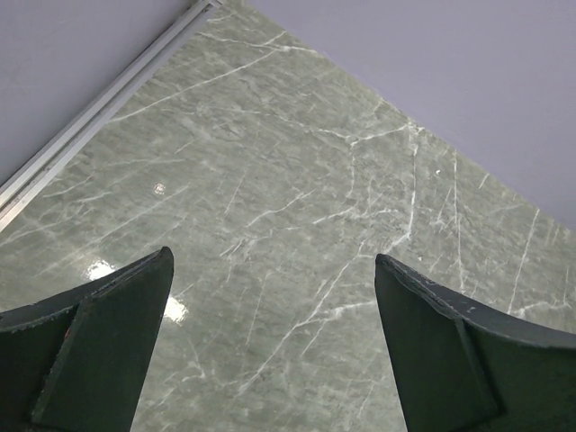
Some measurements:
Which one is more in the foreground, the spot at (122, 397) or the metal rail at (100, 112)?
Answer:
the spot at (122, 397)
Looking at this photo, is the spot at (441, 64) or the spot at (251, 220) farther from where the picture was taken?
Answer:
the spot at (441, 64)
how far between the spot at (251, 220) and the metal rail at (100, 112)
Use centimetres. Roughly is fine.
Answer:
24 centimeters
